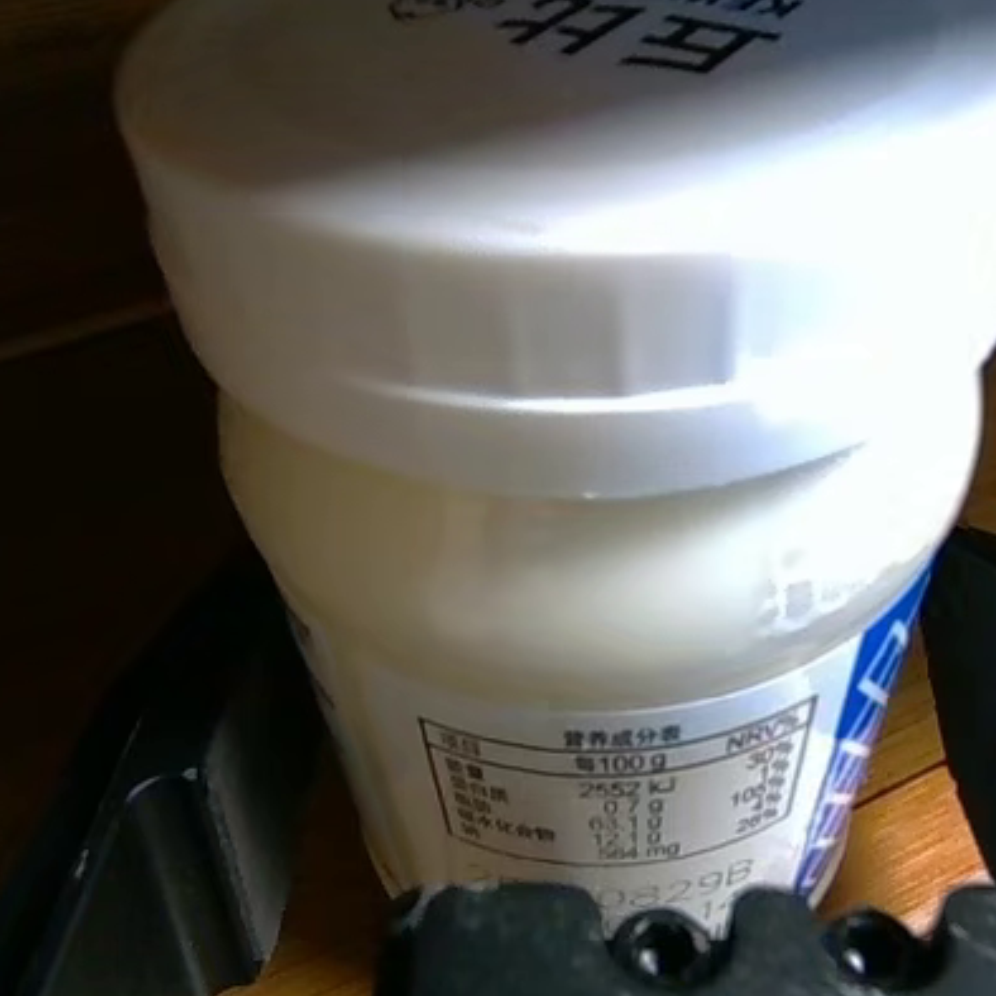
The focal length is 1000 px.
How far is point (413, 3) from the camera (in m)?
0.066
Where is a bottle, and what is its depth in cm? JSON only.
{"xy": [595, 228], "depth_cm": 4.9}
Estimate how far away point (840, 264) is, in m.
0.052
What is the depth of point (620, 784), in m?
0.071
